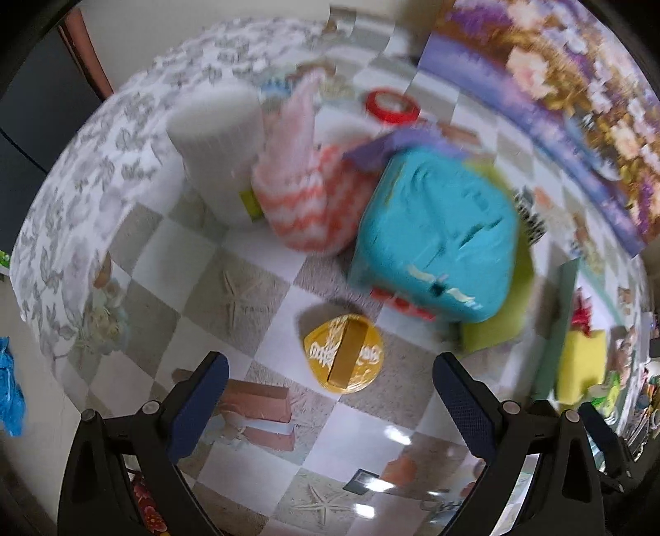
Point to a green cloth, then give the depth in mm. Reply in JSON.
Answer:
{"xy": [490, 330], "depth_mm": 163}

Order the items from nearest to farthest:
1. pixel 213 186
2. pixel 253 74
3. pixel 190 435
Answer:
pixel 190 435, pixel 213 186, pixel 253 74

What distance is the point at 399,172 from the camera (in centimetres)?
10.5

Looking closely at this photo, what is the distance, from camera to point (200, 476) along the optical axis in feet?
0.444

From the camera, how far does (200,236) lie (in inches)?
7.02

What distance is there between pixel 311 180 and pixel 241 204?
46mm

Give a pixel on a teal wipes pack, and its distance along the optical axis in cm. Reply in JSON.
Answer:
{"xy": [437, 230], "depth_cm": 9.7}

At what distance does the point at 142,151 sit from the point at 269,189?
218 mm

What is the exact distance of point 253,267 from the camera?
176 mm

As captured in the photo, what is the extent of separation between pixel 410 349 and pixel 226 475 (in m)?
0.171

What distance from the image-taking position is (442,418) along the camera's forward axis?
0.161 m

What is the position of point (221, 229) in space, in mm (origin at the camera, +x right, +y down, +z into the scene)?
(-83, -41, 181)

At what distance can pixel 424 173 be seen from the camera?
0.103 meters

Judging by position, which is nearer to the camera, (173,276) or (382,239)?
(382,239)

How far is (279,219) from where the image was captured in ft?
0.428

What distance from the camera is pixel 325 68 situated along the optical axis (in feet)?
0.781

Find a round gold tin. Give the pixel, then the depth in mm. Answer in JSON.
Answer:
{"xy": [343, 353], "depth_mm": 151}

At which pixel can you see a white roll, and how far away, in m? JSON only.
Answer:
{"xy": [218, 144], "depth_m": 0.095}

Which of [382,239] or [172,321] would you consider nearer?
[382,239]

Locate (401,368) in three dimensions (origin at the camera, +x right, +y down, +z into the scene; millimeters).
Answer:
(52, 61, 168)

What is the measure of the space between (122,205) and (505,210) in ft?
1.007
